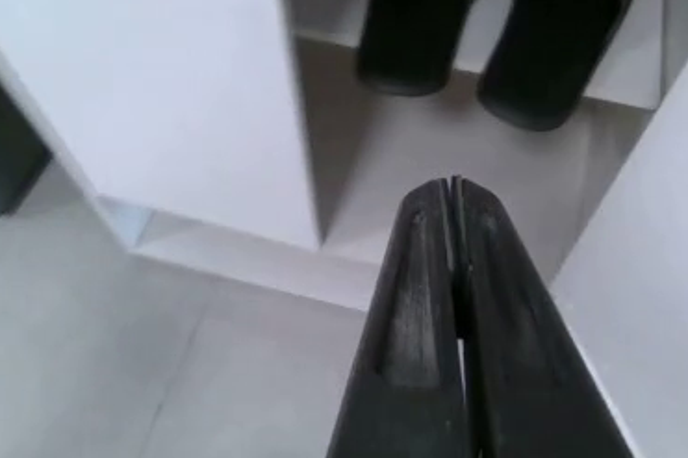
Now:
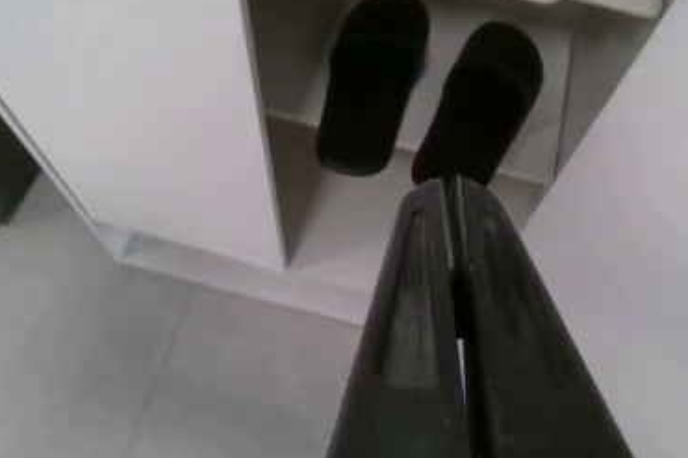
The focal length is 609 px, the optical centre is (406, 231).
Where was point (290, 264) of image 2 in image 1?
[325, 240]
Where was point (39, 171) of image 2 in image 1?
[49, 155]
